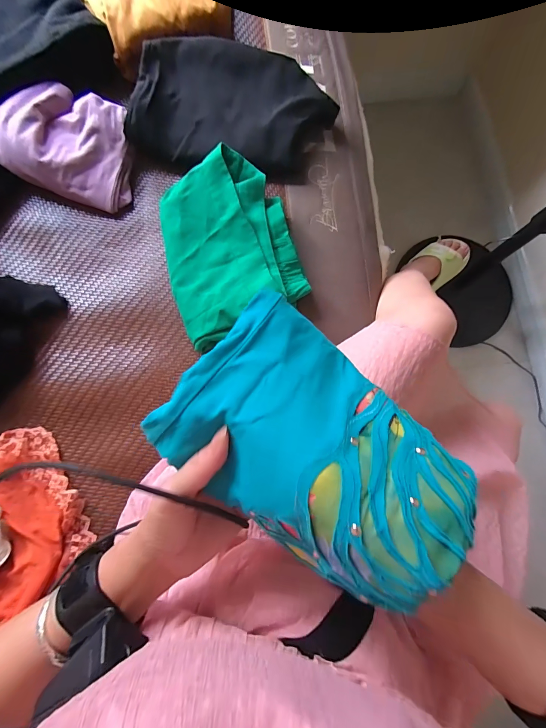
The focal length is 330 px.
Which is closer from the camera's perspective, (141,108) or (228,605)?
(228,605)

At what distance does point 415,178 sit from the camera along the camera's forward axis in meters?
1.11

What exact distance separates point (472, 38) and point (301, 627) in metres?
1.42

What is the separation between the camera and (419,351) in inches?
14.72

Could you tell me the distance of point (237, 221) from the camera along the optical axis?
45.2cm

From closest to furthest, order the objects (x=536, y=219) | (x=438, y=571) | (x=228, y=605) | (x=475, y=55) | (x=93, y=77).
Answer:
(x=438, y=571), (x=228, y=605), (x=93, y=77), (x=536, y=219), (x=475, y=55)

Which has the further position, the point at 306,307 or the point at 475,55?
the point at 475,55

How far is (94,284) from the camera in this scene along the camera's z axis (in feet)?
1.58

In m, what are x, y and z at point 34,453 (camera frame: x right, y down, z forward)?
(-0.307, 0.116, 0.421)

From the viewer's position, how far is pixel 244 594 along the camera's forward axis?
0.888 feet

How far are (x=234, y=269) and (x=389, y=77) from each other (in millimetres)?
1032

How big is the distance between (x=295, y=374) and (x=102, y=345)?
0.36 meters

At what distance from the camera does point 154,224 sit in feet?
1.66

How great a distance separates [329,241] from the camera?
48.8 cm

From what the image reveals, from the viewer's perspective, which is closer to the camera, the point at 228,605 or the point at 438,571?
the point at 438,571

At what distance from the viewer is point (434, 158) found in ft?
3.52

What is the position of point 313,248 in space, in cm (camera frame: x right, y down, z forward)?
(5.9, -17.1, 48.4)

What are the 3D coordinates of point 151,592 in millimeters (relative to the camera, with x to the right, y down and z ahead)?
(-91, 170, 244)

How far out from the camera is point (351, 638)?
0.851 ft

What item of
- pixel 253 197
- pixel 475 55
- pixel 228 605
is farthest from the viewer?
pixel 475 55

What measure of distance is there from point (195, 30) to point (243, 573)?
73.6cm

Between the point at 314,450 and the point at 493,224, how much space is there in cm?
116.3

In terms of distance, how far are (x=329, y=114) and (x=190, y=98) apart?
213mm
